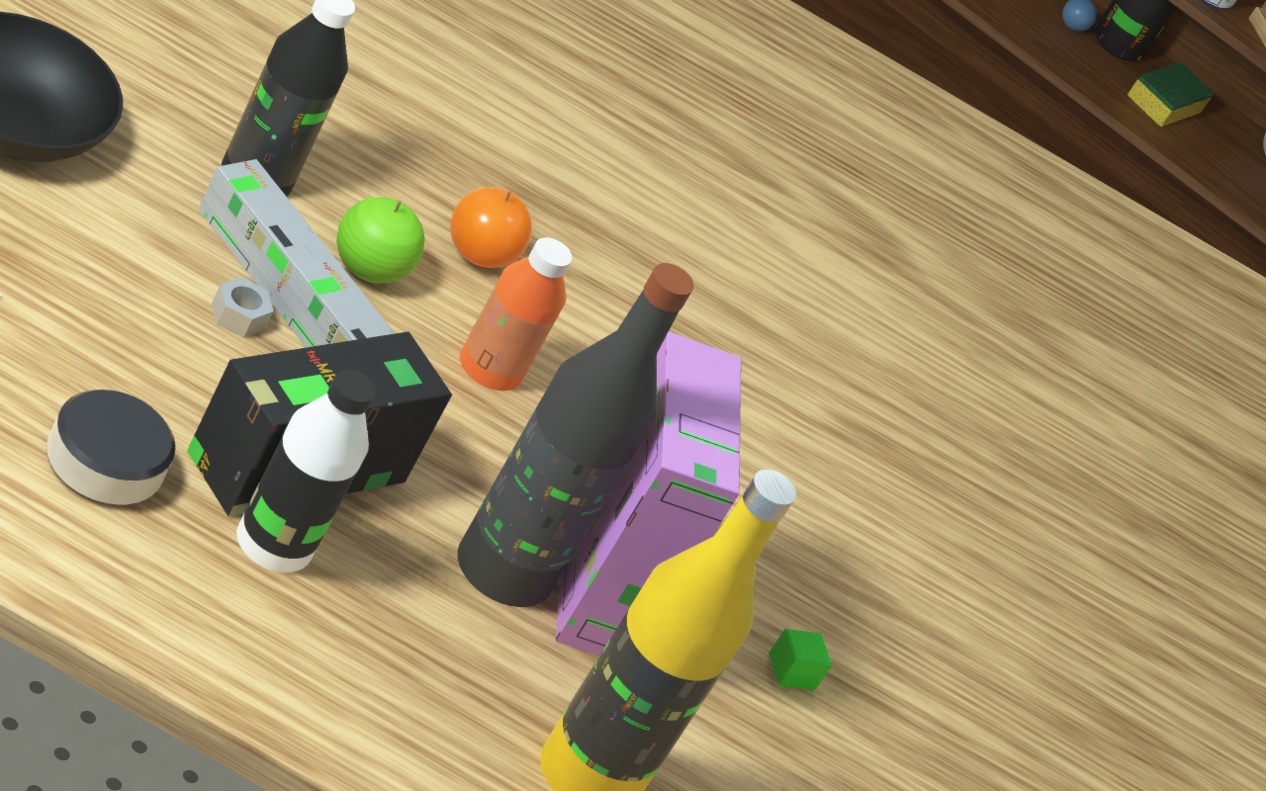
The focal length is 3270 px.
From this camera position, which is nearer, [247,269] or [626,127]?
[247,269]

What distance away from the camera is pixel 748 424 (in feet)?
8.598

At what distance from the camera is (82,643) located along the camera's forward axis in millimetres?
2167

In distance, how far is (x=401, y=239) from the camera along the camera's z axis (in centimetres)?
251.2

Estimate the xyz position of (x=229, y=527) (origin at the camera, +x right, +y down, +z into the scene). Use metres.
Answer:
(-0.284, 0.093, 2.299)

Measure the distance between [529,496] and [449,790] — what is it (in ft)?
0.722

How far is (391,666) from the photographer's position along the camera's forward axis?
2.269 meters

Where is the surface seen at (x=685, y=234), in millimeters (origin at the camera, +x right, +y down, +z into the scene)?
(45, -136, 2765)

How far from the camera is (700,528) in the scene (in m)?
2.274

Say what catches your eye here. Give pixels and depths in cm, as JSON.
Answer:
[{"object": "box", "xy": [659, 491], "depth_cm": 225.2}, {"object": "bottle", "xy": [666, 653], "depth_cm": 214.6}]

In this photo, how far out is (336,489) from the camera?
2.241 metres

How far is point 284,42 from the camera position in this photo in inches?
98.06

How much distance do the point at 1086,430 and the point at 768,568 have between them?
42.5 cm

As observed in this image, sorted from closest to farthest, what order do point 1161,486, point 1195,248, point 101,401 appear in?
point 101,401 → point 1161,486 → point 1195,248

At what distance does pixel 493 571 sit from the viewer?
2343 millimetres

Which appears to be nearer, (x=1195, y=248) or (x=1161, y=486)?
(x=1161, y=486)

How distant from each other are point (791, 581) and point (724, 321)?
0.286 meters

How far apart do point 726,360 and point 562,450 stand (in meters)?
0.158
